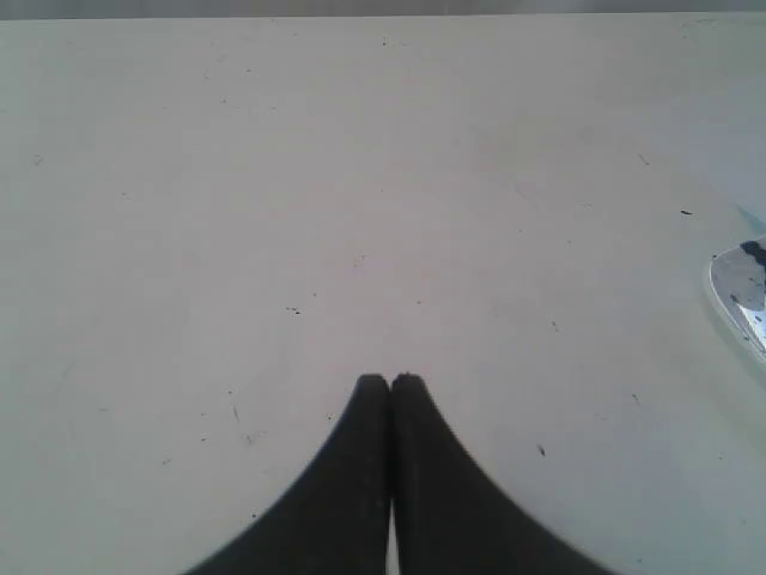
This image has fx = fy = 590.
Still short of the plate seen at (x=736, y=289) after the jaws advance 40 cm straight ahead?
=> No
How far should you strafe to line up with the plate seen at (x=736, y=289)?
=> 19.1 cm right
